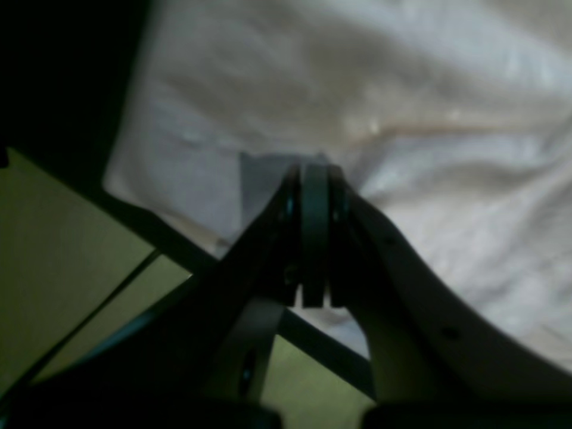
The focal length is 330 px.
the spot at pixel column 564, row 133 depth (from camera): 10.5 centimeters.
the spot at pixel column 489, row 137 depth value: 11.2 centimeters.
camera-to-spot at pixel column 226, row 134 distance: 13.9 centimeters.
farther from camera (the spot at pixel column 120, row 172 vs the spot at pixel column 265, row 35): The spot at pixel column 120, row 172.
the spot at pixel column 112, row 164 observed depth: 15.9 centimeters.
